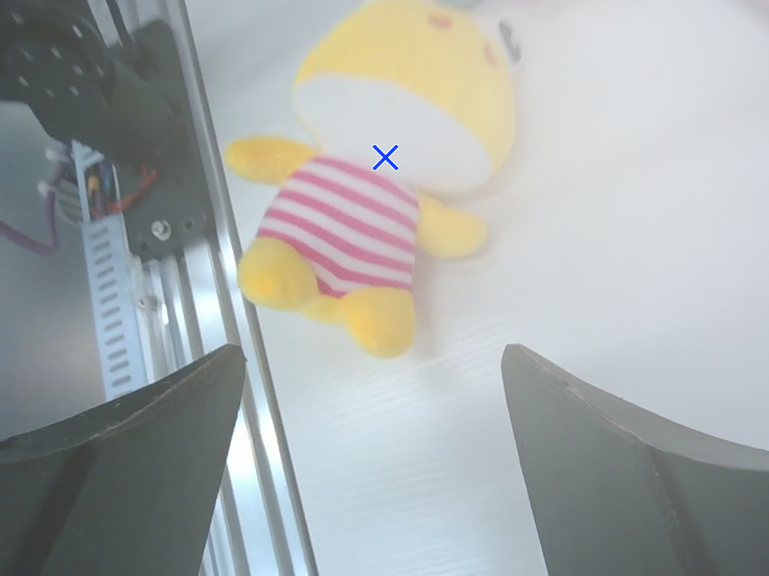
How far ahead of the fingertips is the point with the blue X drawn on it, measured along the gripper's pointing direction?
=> 117 mm.
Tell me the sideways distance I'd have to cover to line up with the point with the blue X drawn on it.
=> Right 4 mm.
